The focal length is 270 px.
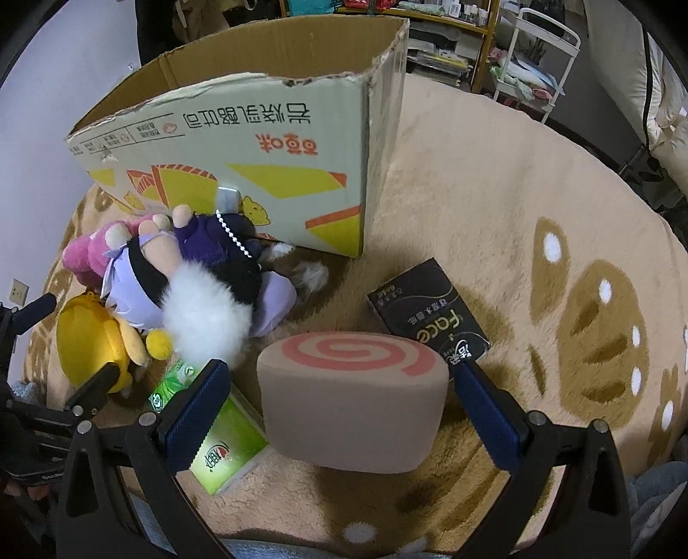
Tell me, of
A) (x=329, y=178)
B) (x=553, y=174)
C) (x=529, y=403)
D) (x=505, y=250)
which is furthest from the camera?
(x=553, y=174)

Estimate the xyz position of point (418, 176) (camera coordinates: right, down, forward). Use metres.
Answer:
(0.060, -0.087, 0.193)

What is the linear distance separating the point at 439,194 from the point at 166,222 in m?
0.210

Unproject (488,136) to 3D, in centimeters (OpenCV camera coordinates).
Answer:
(15.2, -15.6, 21.5)

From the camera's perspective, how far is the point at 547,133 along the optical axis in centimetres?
23.0

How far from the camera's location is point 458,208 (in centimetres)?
18.2

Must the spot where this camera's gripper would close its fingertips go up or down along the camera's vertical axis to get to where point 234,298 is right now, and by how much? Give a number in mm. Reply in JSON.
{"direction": "up", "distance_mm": 30}

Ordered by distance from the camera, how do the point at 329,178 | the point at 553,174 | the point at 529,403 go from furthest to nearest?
the point at 553,174 > the point at 529,403 > the point at 329,178

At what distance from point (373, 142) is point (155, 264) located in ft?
0.424

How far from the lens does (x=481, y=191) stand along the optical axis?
0.187m

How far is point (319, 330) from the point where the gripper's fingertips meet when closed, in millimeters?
32

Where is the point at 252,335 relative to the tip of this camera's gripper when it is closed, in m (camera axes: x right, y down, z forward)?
(-0.053, -0.008, 0.016)

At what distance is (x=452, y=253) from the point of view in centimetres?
17.0

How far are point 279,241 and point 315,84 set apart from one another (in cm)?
12.3

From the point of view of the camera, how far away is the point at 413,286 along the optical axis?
0.469 ft

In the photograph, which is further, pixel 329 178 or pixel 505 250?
pixel 505 250

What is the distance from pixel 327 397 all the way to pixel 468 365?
5.8 cm

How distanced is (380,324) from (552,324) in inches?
5.12

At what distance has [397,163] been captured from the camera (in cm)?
19.8

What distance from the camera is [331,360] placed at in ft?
0.327

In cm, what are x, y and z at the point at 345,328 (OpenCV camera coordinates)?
(0.2, 2.5, 15.6)

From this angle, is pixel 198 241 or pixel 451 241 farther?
pixel 451 241

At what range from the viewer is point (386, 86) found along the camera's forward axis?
86 mm

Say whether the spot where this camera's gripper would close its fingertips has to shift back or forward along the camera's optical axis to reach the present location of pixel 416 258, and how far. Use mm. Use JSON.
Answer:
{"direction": "forward", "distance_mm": 40}

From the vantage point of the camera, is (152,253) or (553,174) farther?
(553,174)

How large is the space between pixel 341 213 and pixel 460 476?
17.0 cm

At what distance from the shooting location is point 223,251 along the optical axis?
0.138 m
